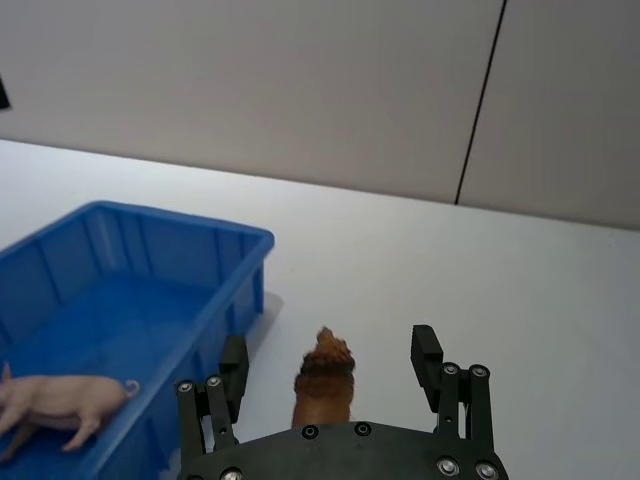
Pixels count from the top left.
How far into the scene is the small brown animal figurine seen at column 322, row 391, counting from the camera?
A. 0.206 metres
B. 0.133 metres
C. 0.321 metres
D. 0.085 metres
A
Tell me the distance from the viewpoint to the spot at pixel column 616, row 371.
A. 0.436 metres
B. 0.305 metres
B
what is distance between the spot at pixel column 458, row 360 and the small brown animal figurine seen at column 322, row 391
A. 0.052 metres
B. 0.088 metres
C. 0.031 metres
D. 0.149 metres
D
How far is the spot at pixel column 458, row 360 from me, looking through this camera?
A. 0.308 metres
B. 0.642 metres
A
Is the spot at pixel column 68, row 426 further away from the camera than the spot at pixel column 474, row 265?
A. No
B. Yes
A
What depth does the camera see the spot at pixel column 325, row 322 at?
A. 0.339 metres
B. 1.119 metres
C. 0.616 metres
A
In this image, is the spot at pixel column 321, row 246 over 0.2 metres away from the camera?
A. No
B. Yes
B
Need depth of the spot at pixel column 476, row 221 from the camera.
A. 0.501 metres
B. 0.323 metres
A
